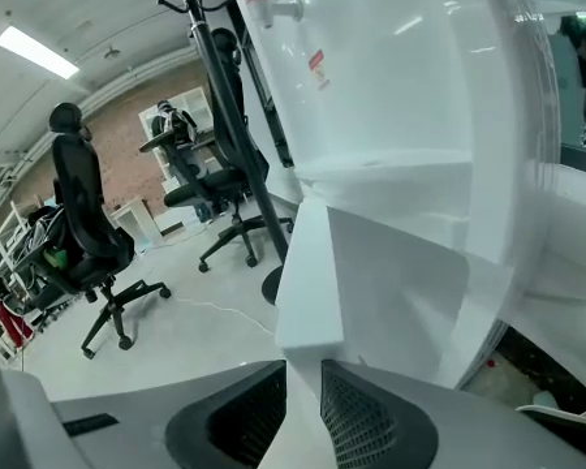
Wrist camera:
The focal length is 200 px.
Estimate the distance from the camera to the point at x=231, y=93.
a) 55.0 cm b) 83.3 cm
a) 55.0 cm
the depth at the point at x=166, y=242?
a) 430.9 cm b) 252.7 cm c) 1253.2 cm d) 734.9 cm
b) 252.7 cm
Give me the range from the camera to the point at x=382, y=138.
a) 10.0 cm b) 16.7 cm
b) 16.7 cm
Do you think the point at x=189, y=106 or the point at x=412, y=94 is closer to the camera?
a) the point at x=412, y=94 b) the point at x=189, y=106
a) the point at x=412, y=94
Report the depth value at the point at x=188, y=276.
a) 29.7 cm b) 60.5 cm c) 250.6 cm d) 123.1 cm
d) 123.1 cm
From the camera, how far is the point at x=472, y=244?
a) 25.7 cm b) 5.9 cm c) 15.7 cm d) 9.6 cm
d) 9.6 cm
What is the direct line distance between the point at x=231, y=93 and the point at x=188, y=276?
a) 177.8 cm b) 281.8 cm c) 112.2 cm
c) 112.2 cm
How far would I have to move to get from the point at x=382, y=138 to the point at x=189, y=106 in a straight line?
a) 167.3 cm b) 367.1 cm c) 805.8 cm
b) 367.1 cm
